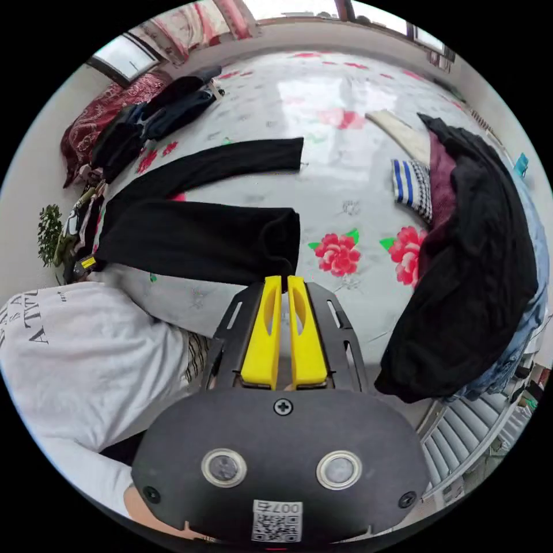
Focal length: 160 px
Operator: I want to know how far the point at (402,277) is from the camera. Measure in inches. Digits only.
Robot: 10
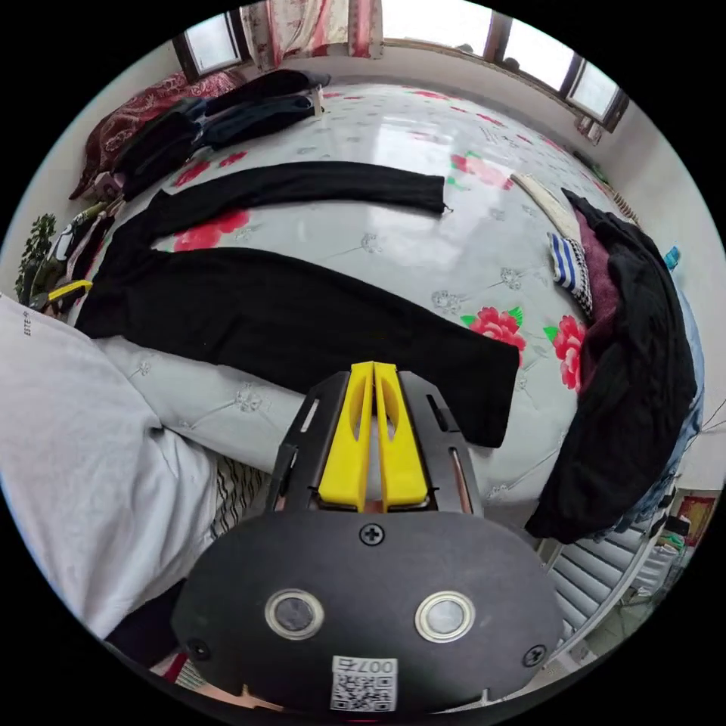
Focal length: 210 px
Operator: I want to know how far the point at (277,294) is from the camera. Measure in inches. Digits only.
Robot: 9
